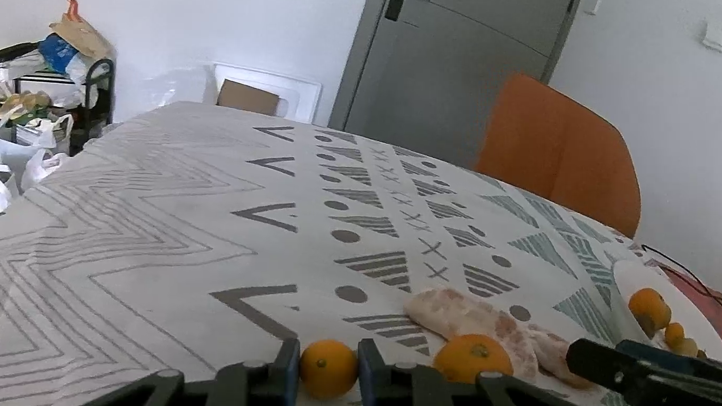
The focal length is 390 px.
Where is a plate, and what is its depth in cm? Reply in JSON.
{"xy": [631, 275], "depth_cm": 30.2}
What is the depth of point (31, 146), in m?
1.122
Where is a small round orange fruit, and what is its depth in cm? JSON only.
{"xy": [328, 363], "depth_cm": 13.1}
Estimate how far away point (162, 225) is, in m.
0.222
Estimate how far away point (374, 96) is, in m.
1.563
